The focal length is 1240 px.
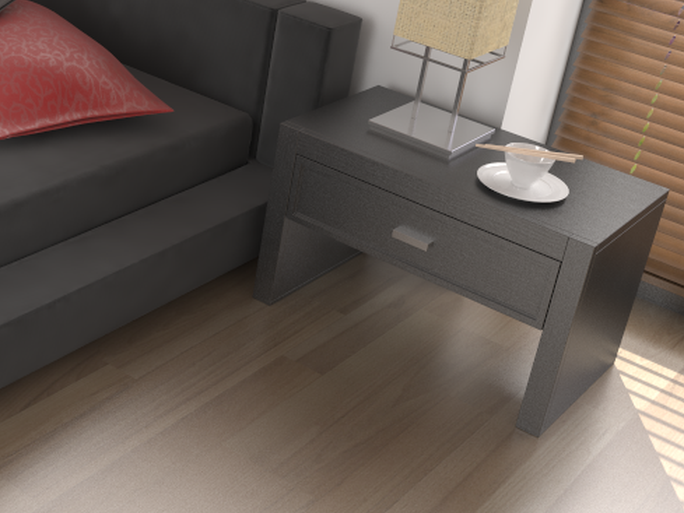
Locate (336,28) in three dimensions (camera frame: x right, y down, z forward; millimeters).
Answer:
(-13, -508, 2766)

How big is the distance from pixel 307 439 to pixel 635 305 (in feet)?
3.55

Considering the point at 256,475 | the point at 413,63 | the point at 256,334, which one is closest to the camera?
the point at 256,475

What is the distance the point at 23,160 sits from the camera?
2.47 m

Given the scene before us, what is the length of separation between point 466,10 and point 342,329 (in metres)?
0.74

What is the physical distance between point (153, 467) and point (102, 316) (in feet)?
1.17

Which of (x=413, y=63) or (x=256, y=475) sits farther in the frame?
(x=413, y=63)

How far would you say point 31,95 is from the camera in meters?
2.57

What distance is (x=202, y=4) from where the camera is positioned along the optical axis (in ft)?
9.58

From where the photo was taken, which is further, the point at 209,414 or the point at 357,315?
the point at 357,315

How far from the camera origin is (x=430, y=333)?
277 cm

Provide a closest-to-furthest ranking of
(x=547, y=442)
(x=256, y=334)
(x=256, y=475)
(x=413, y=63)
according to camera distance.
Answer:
(x=256, y=475), (x=547, y=442), (x=256, y=334), (x=413, y=63)

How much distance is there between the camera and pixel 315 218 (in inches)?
103

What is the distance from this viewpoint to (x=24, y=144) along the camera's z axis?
2545 mm

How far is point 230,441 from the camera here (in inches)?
89.9

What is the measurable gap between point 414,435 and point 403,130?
63 cm

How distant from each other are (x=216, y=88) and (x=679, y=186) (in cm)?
110

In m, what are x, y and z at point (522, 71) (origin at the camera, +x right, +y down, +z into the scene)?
(0.40, -0.41, 2.79)

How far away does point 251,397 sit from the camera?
242cm

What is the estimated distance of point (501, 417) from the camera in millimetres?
2523

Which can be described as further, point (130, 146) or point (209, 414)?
point (130, 146)

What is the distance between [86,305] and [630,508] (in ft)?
3.51

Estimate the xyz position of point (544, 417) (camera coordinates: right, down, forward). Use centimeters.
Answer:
(39, 31, 246)
